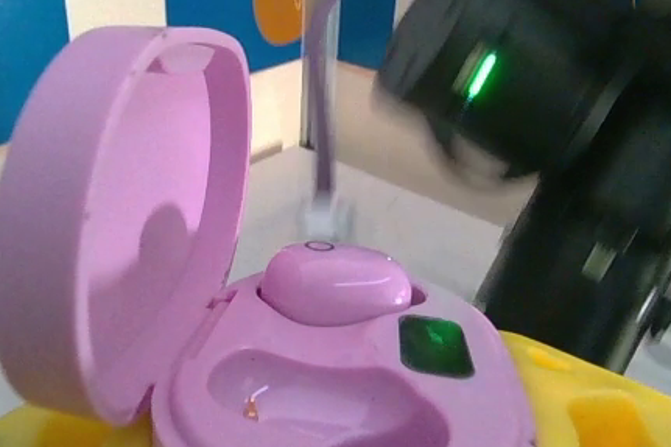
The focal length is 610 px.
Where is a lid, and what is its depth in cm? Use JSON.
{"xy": [123, 189], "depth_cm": 6.8}
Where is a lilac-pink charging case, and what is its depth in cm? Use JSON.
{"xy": [144, 302], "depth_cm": 7.8}
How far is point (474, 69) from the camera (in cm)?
17.7
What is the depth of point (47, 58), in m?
0.629
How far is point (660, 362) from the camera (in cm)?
56.6
